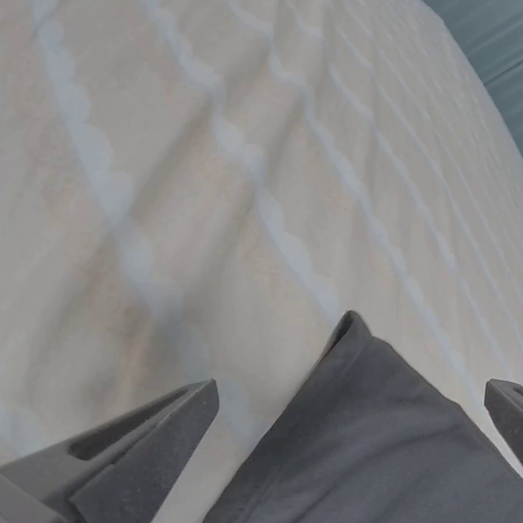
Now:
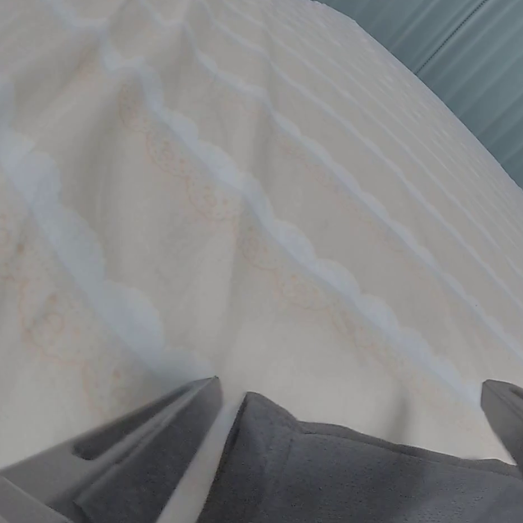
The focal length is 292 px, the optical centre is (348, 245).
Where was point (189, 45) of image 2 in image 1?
[324, 58]
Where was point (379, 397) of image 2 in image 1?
[405, 337]
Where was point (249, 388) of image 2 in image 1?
[348, 309]
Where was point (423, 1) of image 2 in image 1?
[511, 18]
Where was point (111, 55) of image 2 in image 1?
[277, 61]
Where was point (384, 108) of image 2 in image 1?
[450, 129]
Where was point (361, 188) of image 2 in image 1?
[422, 201]
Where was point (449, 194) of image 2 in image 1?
[481, 216]
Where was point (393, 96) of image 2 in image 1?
[460, 115]
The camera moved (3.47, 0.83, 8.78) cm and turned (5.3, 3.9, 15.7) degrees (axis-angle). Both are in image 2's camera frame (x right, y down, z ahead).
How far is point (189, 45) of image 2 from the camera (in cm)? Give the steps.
Match in image 1: (324, 58)
Lens distortion: too large to triangulate
Estimated depth ≈ 17.7 cm
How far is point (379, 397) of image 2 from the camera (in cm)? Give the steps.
Match in image 1: (405, 337)
Lens distortion: too large to triangulate
Estimated depth ≈ 12.1 cm
